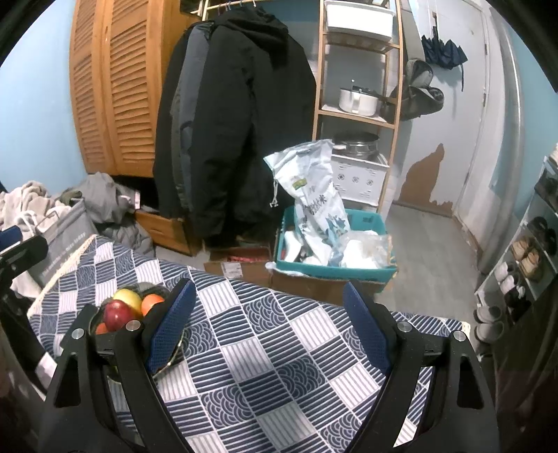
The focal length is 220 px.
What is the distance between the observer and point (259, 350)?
0.356m

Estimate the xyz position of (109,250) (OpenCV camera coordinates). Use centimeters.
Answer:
(-48.5, 7.6, 51.7)

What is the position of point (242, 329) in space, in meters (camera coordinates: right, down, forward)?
(-0.053, 0.202, 0.382)

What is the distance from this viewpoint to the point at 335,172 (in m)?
0.721

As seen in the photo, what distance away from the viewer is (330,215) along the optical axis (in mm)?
658

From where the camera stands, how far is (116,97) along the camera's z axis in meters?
0.607

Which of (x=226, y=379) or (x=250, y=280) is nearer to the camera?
(x=226, y=379)

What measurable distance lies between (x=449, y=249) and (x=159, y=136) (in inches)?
68.98

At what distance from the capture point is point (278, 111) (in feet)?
1.871

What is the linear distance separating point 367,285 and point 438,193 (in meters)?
1.407

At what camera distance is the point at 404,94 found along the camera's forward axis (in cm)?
56.2

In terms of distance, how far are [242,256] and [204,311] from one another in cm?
48.3

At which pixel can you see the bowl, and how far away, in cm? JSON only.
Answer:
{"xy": [146, 289], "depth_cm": 42.0}

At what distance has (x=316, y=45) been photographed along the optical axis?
713 millimetres

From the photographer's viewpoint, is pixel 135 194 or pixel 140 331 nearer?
pixel 140 331

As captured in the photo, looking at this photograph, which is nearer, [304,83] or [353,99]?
[353,99]

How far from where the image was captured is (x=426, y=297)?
838mm

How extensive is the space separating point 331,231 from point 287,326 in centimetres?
31.3
